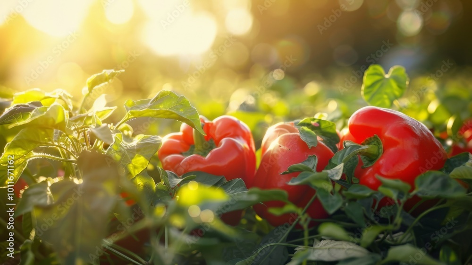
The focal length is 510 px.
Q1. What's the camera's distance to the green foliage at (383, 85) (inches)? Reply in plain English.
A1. From where the picture was taken, the green foliage at (383, 85) is about 21.7 in away.

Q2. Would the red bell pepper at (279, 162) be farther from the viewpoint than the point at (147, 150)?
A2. yes

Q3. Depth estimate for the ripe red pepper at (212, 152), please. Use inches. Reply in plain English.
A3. The ripe red pepper at (212, 152) sits 19.1 in from the camera.

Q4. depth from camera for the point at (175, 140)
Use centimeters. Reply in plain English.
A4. From the viewpoint of this photo, the point at (175, 140) is 54.1 cm away.

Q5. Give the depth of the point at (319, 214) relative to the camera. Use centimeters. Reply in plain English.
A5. The point at (319, 214) sits 43.1 cm from the camera.

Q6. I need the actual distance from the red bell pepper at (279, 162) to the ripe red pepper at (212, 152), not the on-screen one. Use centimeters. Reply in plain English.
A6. The red bell pepper at (279, 162) and the ripe red pepper at (212, 152) sit about 6.8 cm from each other.

